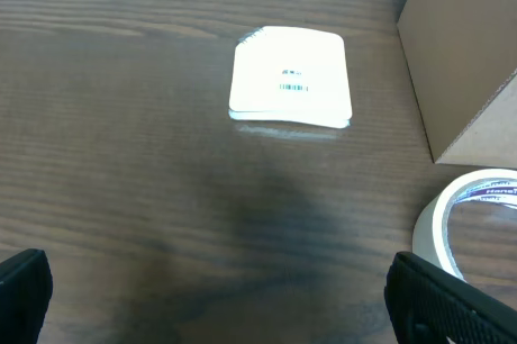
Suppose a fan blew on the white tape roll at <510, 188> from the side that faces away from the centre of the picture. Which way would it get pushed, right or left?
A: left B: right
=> A
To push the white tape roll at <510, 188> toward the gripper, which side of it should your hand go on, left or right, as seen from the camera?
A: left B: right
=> B
